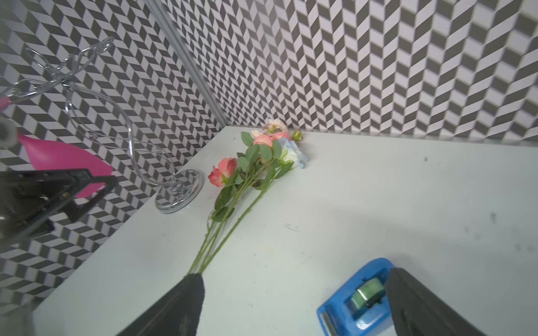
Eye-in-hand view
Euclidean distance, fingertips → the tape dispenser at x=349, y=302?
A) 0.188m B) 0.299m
A)
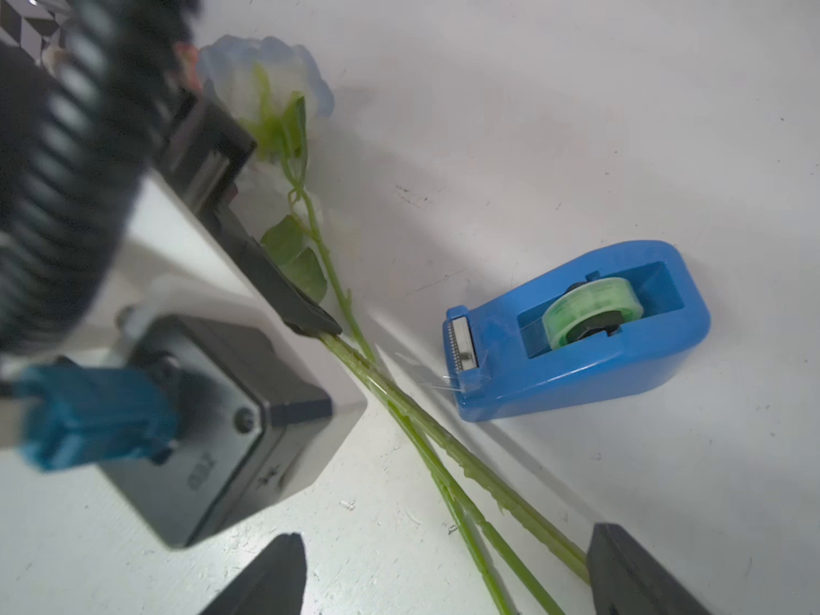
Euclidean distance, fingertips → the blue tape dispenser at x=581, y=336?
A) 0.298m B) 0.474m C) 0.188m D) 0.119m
D)
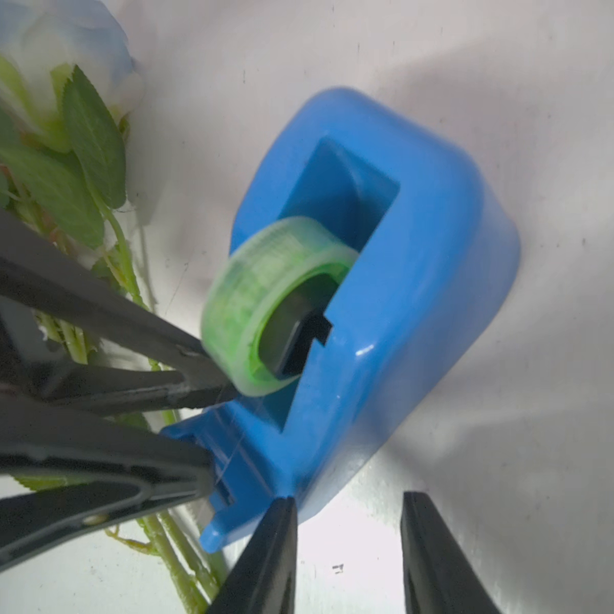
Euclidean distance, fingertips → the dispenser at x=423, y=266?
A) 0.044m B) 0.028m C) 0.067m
C)
